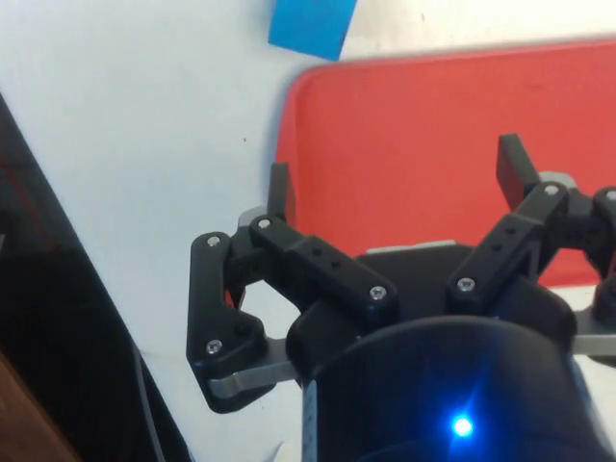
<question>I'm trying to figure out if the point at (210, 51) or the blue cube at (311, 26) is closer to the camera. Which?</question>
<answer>blue cube at (311, 26)</answer>
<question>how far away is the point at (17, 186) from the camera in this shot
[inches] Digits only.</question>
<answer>57.5</answer>
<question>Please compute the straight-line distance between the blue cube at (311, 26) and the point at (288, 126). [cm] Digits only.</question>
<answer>9.4</answer>
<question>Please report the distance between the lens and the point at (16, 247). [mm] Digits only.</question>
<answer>1604</answer>
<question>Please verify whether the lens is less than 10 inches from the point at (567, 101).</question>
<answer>No.</answer>
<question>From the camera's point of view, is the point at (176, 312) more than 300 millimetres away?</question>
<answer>Yes.</answer>
